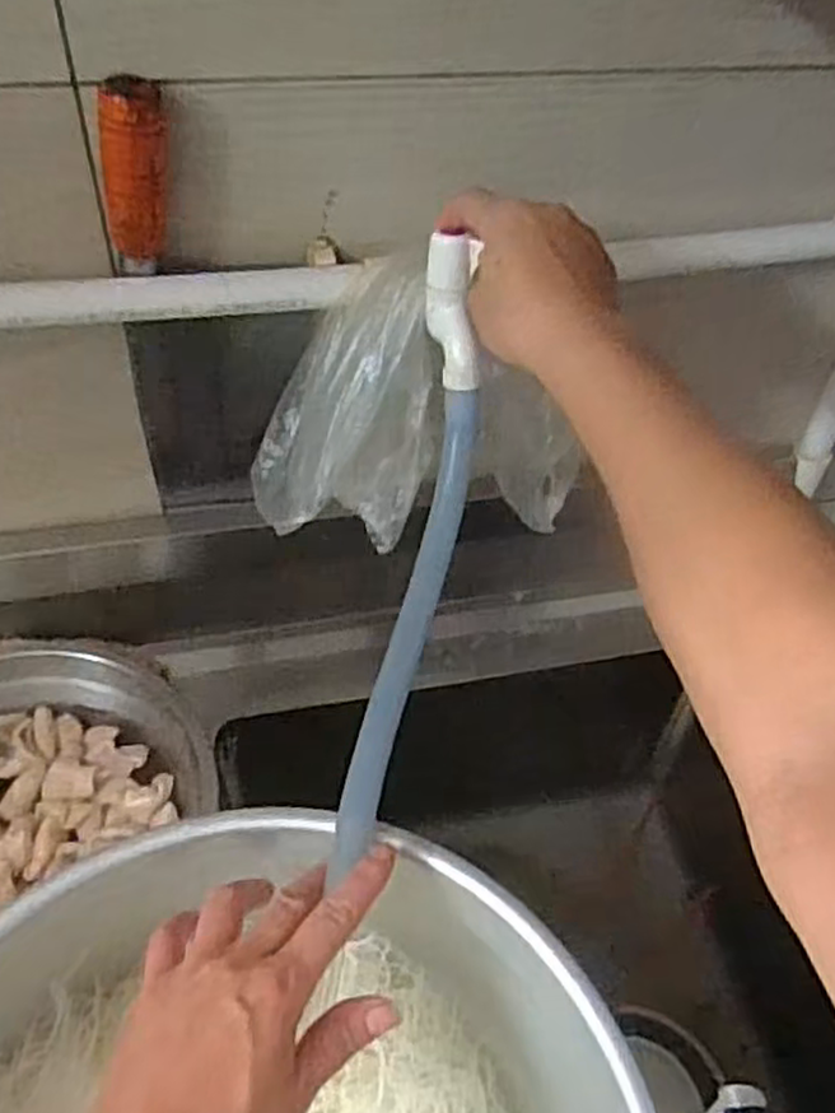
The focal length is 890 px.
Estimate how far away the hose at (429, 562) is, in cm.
48.7
